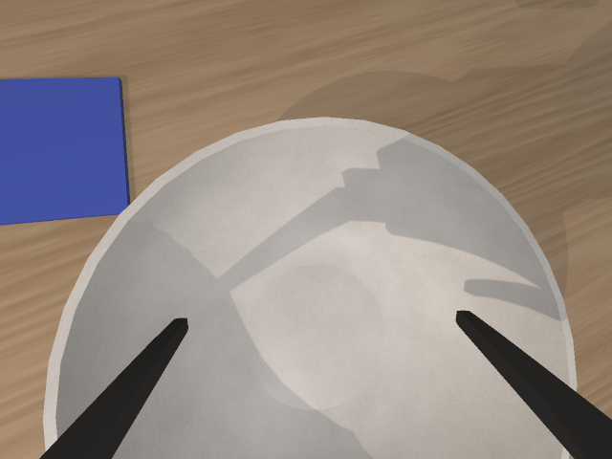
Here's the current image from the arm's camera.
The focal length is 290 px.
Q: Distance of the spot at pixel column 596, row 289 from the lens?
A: approx. 6.6 inches
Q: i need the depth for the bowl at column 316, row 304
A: approx. 5.5 inches
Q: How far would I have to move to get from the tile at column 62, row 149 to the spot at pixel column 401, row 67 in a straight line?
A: approx. 6.9 inches
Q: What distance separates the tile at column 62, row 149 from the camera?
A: approx. 5.1 inches
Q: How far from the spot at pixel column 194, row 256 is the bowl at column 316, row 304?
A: approx. 2.3 inches
